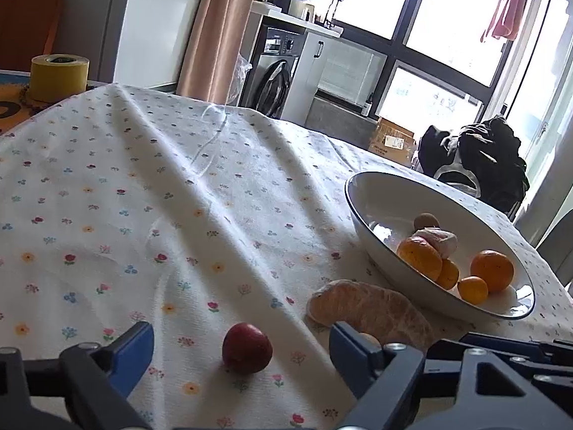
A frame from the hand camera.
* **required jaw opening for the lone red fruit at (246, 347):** 25mm
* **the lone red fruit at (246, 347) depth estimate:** 171mm
